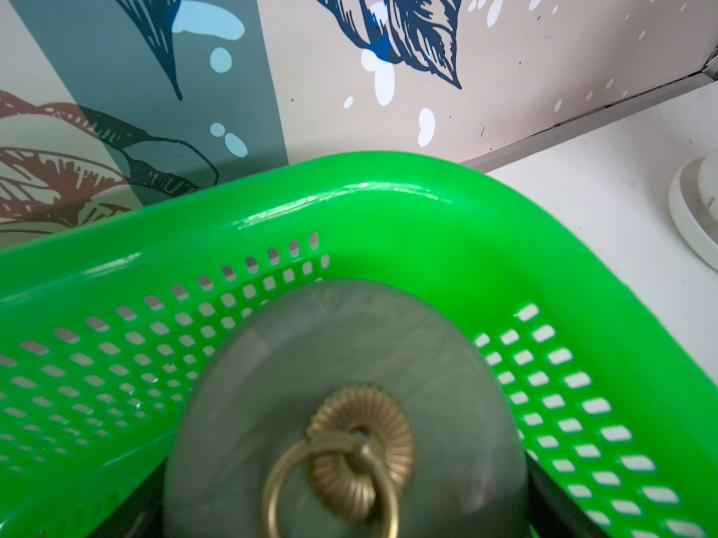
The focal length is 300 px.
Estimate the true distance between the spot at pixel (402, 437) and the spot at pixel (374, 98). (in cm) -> 19.4
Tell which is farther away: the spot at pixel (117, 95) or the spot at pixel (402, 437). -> spot at pixel (117, 95)
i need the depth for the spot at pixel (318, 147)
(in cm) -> 20.2
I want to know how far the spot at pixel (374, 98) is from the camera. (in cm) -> 19.9
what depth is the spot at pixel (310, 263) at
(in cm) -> 11.0
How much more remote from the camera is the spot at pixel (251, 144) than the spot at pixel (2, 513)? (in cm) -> 6.4
